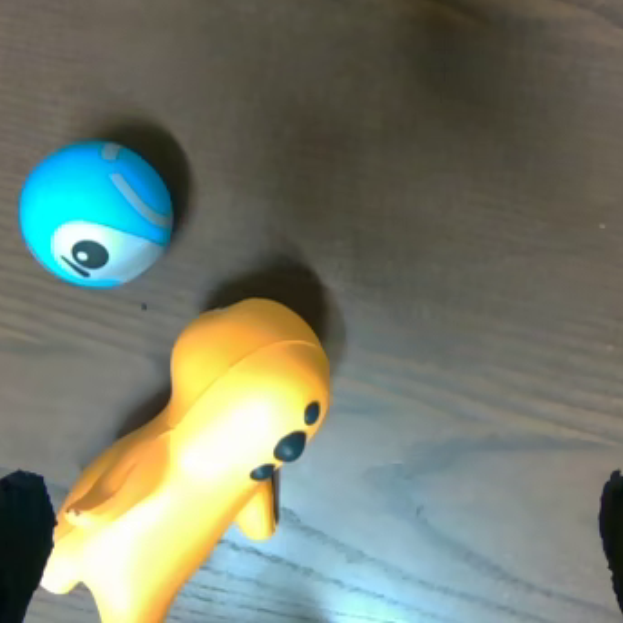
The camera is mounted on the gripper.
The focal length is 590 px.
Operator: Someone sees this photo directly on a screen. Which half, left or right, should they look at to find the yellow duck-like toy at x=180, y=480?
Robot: left
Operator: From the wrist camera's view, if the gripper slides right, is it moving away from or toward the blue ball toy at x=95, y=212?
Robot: away from
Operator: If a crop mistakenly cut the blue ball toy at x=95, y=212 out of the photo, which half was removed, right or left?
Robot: left
